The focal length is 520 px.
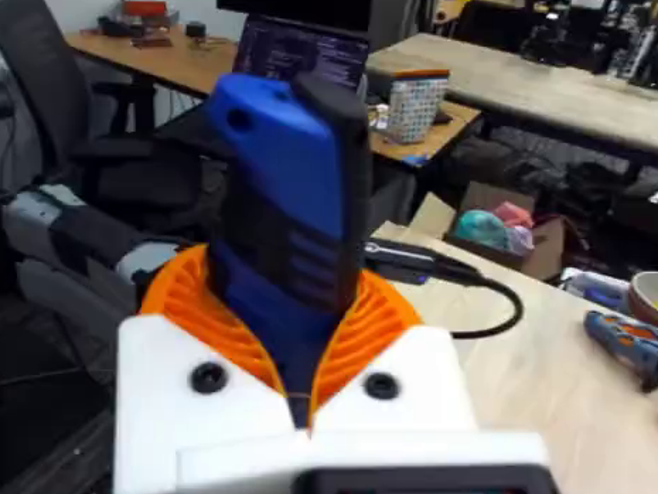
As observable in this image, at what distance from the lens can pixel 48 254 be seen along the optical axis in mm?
453

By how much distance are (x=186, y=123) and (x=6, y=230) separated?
687mm

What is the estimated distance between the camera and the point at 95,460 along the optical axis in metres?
1.363

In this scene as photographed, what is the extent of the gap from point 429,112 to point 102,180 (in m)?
1.014

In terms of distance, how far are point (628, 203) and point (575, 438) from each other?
209.5 cm

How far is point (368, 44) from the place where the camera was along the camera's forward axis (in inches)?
43.64

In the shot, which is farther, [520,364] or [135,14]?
[135,14]

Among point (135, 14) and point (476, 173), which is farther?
point (476, 173)

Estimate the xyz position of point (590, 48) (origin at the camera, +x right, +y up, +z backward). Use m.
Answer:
(1.975, 1.507, -4.032)

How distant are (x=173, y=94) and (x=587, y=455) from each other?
243.7cm

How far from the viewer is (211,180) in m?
2.550

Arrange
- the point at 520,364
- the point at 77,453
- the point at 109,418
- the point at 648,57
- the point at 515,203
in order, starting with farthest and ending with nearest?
the point at 648,57 → the point at 109,418 → the point at 77,453 → the point at 515,203 → the point at 520,364

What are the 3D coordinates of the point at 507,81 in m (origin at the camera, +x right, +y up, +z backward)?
(0.750, 0.703, -2.233)

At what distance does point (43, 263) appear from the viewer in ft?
1.544

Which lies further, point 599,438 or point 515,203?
point 515,203

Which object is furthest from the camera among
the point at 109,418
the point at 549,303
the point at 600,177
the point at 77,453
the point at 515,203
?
the point at 600,177

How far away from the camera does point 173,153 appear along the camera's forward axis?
1.765 m

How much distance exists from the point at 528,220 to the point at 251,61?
2.311 feet

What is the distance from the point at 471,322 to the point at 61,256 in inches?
20.73

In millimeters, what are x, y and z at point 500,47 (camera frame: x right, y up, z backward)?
(1152, 1354, -3561)

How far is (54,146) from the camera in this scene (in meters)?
1.411

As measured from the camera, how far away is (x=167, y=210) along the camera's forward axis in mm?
1580

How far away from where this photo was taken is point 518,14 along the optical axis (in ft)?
11.205
